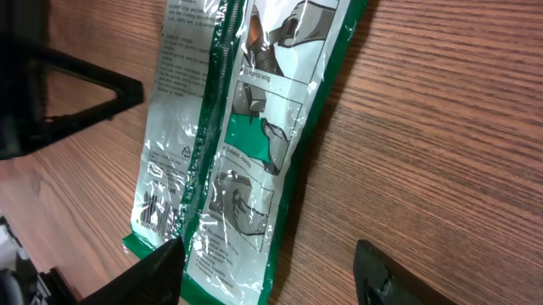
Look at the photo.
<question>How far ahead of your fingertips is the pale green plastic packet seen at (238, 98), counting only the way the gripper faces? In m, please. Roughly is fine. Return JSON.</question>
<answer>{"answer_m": 0.09}</answer>
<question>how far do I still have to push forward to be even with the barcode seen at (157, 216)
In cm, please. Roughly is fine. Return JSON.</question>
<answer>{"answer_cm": 10}</answer>
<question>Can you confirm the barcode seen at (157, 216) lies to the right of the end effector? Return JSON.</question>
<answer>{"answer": false}</answer>
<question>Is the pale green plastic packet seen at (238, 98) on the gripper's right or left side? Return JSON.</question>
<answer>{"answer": "left"}</answer>
